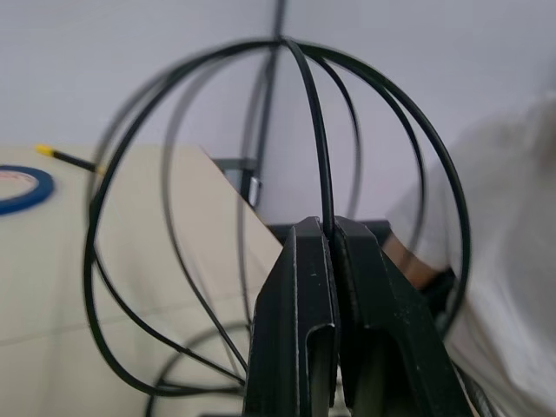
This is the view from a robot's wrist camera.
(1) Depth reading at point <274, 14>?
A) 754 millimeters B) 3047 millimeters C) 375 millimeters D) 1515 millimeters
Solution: A
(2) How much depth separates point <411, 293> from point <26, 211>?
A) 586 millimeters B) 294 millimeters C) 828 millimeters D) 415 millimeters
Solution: B
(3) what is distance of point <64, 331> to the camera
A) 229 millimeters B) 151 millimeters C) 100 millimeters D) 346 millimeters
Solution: A
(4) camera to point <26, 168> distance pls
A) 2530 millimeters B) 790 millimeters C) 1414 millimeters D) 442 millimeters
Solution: D
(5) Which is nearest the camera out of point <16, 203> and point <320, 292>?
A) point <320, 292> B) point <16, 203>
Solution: A
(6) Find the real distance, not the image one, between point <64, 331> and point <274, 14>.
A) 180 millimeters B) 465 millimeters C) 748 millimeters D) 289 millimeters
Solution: C
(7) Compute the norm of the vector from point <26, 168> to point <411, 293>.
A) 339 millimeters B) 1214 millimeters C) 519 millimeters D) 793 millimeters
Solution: C
